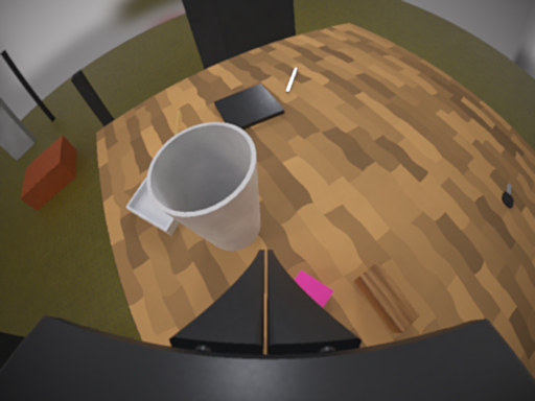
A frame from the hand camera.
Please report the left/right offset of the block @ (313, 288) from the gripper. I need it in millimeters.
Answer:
38 millimeters right, more or less.
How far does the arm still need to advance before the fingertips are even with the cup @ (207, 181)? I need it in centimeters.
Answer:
Something like 9.6 centimeters.
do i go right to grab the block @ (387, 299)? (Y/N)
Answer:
Y
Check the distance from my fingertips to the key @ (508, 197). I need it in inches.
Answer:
Close to 13.4 inches.
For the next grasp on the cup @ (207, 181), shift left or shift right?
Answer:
My answer: left.
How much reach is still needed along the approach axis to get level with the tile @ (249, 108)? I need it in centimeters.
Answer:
Approximately 23.3 centimeters.
